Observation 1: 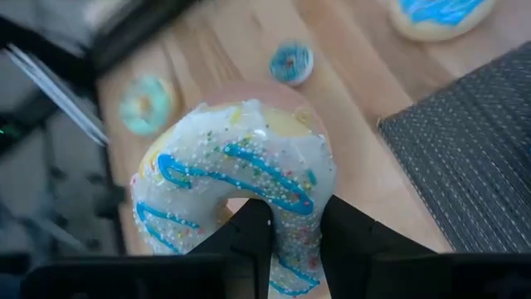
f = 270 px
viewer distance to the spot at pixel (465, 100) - 21.8 centimeters
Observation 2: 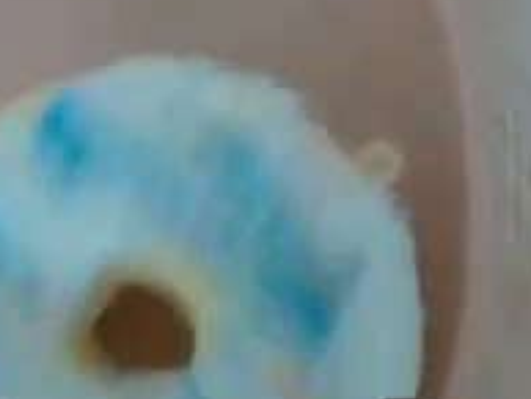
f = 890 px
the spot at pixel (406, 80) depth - 13.6 centimeters
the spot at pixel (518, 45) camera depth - 14.4 centimeters
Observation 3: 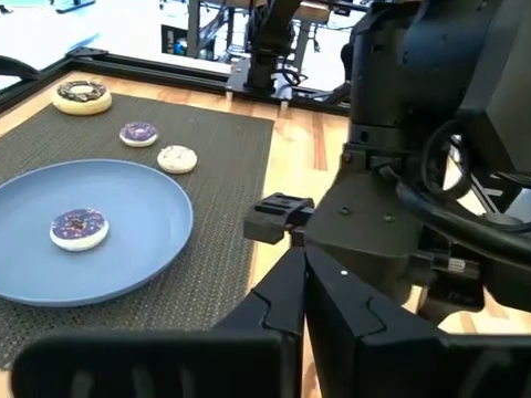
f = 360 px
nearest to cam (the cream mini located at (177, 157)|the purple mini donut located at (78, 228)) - the purple mini donut
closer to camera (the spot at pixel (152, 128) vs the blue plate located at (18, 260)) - the blue plate located at (18, 260)
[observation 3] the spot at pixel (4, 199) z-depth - 36.8 centimeters
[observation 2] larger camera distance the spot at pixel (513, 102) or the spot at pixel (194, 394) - the spot at pixel (513, 102)
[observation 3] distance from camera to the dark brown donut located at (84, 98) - 59.9 centimeters
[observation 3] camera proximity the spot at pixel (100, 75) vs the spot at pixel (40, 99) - the spot at pixel (40, 99)
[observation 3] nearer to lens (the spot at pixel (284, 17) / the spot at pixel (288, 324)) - the spot at pixel (288, 324)
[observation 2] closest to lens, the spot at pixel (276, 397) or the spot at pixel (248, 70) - the spot at pixel (276, 397)
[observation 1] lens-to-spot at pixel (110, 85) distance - 40.1 centimeters
